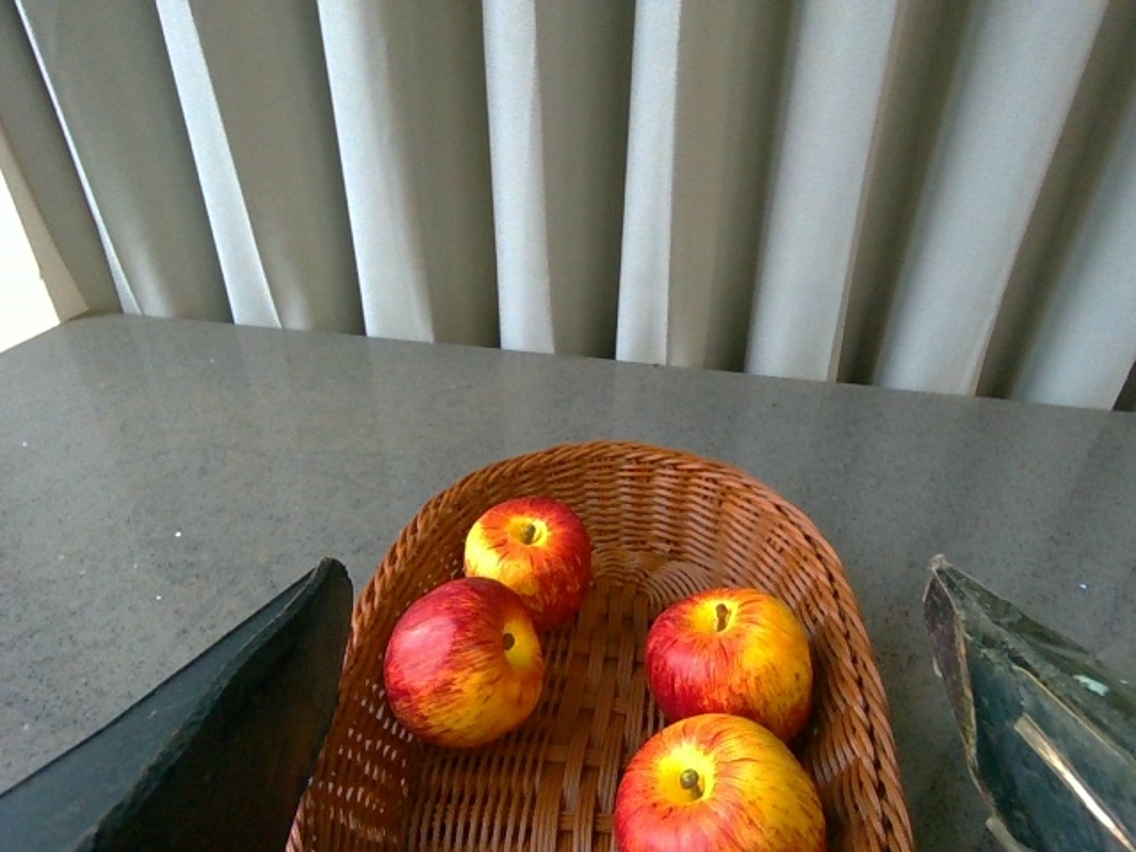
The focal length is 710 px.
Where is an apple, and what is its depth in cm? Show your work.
Pixel: (464, 664)
Opposite edges: (464, 579), (464, 746)
Span in the image = 746 − 579 = 167 px
Physical span ≈ 7.0 cm
Distance from the camera = focal length × physical span / span in the image = 710 × 7.0 / 167 = 29.8 cm
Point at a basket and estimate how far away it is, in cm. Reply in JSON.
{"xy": [680, 524], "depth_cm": 44.4}
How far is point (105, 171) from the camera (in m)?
0.70
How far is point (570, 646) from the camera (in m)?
0.38
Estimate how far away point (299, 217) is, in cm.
70.7
